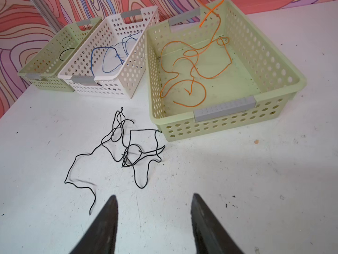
### Lateral shift needed to align the end effector with the white basket near <82, 79>?
[A] 16 cm right [B] 16 cm left
[B] 16 cm left

### The white basket near <82, 79>: still ahead of the fingertips after they advance 13 cm in the direction they face?
[A] No [B] Yes
[B] Yes

